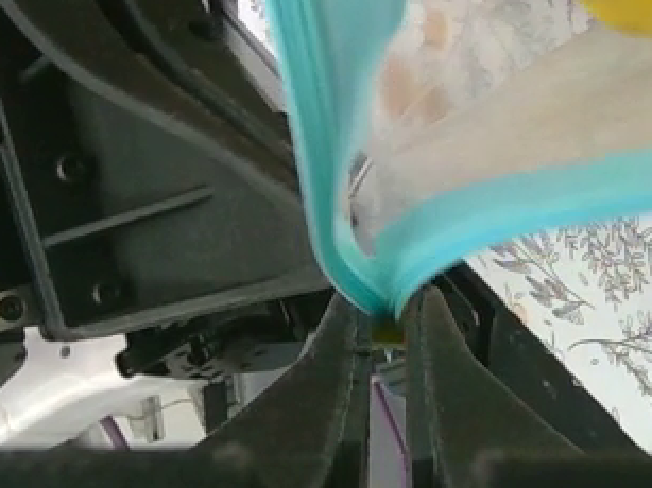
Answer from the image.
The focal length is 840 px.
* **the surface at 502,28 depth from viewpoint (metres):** 0.325
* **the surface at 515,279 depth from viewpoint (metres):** 0.362
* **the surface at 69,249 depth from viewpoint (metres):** 0.189
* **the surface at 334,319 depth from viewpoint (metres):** 0.126
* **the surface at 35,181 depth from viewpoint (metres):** 0.184
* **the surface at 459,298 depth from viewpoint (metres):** 0.408
